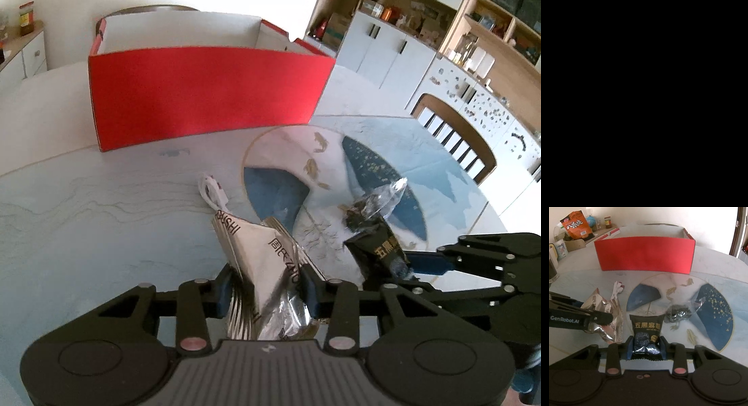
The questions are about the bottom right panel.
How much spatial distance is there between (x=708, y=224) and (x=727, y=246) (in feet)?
1.13

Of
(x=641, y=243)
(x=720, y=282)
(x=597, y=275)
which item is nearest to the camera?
(x=641, y=243)

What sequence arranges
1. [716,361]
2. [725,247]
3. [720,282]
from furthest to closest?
1. [725,247]
2. [720,282]
3. [716,361]

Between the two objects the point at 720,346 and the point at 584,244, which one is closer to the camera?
the point at 720,346

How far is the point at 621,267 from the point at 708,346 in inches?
12.16

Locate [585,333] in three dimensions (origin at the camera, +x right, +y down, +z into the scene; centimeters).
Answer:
(-12.3, 5.2, 19.3)

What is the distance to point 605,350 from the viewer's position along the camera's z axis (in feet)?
0.27

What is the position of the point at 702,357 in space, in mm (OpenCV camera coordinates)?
(38, 35, 67)

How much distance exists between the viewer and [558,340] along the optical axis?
180 millimetres

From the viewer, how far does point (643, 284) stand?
0.28 metres

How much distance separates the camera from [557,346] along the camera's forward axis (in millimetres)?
171

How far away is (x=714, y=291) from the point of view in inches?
10.34

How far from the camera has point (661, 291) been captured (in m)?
0.26

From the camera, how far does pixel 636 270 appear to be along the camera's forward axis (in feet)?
1.08

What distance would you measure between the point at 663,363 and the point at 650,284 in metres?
0.19

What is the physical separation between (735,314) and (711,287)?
0.326ft

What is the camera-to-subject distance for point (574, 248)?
0.59 metres

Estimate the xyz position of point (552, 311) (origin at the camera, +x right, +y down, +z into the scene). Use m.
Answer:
(-0.092, 0.004, 0.081)

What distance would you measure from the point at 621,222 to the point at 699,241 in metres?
0.84

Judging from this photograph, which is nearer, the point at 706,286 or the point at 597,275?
the point at 706,286

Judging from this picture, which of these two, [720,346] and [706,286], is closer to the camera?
[720,346]

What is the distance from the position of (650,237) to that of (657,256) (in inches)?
2.28

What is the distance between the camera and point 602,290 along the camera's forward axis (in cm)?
27.5
